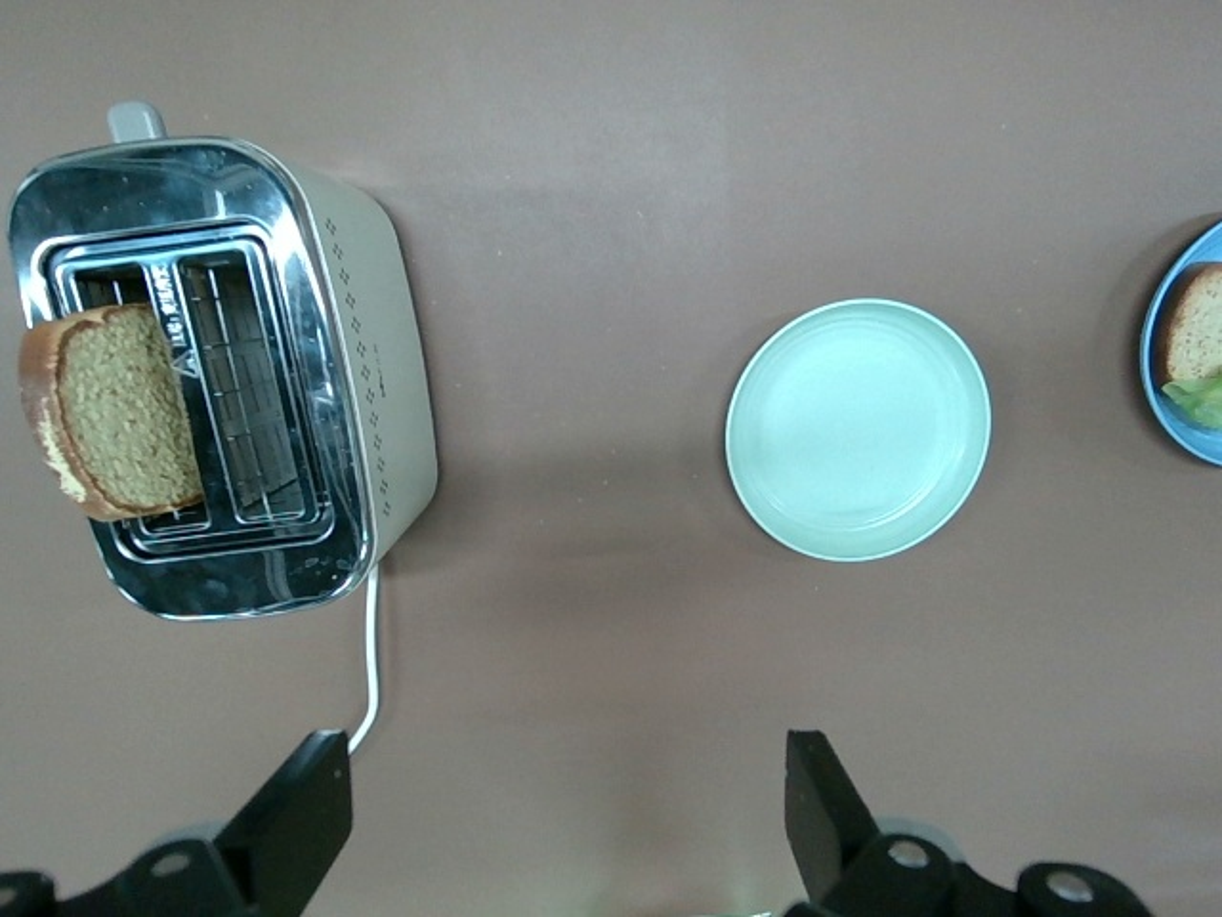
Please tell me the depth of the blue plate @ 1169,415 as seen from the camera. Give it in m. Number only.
0.557
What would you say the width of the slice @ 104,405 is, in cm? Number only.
7.4
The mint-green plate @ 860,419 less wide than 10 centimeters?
nope
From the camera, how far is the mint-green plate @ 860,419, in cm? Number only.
56.6
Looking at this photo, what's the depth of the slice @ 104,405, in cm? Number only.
35.2
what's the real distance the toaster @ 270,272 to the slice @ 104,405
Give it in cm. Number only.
10.1
